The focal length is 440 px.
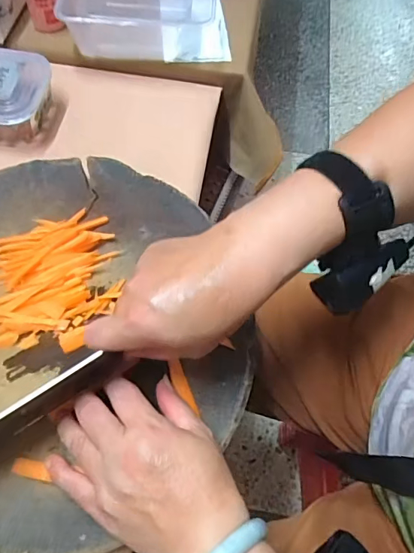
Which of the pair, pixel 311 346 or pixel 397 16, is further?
pixel 397 16

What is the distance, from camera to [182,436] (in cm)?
29.1

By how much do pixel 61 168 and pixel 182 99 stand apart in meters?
0.24

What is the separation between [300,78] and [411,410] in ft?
5.51

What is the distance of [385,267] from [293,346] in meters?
0.18

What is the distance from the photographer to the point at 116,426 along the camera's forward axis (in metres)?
0.29

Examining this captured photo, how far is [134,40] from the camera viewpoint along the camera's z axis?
22.56 inches

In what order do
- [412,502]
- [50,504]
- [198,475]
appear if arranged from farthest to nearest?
[412,502] → [50,504] → [198,475]

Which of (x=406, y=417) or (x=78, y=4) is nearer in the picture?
(x=406, y=417)

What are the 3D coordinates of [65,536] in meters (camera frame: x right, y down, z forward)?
(-0.099, 0.181, 0.302)

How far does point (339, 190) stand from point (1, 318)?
28.7 cm

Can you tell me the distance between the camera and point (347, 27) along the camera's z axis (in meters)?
2.02

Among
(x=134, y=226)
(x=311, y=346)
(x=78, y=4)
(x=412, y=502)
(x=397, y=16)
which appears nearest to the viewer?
(x=412, y=502)

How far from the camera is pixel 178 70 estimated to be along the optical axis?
0.58 m

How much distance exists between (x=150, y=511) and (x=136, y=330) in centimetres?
11.1

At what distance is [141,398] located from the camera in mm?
306

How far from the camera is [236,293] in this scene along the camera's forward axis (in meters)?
0.27

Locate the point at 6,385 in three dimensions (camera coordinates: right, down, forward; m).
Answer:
(-0.164, 0.089, 0.347)

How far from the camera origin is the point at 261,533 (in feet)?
0.87

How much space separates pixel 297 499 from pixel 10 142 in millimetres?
933

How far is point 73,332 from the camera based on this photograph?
36.8 centimetres

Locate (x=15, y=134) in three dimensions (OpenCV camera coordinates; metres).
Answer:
(-0.230, -0.170, 0.506)
